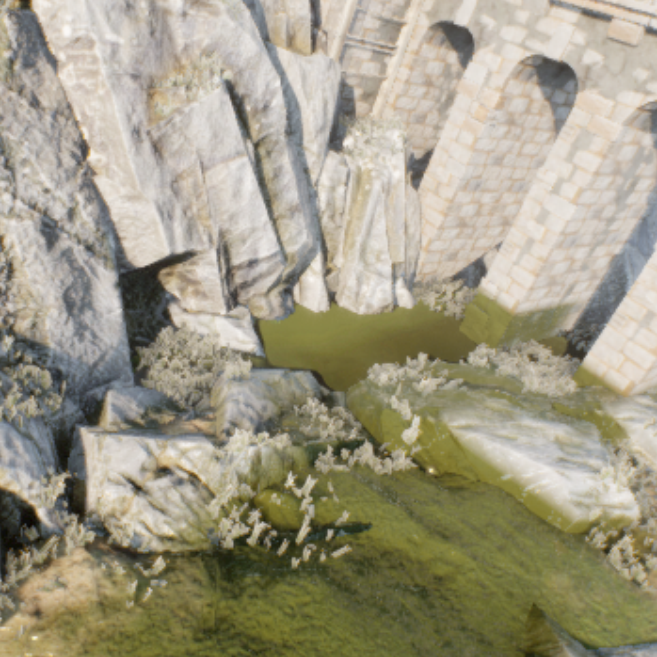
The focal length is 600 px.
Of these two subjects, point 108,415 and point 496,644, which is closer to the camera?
point 496,644

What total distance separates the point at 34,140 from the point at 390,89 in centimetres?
1048

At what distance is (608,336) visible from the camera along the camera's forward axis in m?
13.5

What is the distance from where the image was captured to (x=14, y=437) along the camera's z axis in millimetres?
7934

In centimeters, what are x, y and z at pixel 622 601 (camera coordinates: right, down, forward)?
(388, 358, 887)

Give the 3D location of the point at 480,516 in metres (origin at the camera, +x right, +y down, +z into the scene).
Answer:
(2.17, 2.68, 9.35)

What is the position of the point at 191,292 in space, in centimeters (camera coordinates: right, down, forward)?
(-298, -81, 1266)

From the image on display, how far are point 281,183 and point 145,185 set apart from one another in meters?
3.36

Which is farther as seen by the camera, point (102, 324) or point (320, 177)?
point (320, 177)

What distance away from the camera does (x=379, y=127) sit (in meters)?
16.3

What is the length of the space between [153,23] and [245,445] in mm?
8005

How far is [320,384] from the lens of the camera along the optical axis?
42.0 feet

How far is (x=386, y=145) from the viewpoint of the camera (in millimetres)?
15963

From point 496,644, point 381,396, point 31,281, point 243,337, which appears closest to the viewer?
point 496,644

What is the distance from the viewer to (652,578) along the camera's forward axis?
31.1 feet

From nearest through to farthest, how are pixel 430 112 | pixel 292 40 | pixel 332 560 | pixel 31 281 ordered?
pixel 332 560 < pixel 31 281 < pixel 292 40 < pixel 430 112

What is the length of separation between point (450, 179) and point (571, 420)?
680cm

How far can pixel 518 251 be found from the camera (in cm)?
1475

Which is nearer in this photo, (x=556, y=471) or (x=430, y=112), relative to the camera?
(x=556, y=471)

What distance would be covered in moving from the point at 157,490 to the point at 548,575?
17.9ft

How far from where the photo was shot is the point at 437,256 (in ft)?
56.6

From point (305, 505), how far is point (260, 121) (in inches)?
308

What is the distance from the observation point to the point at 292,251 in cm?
1374
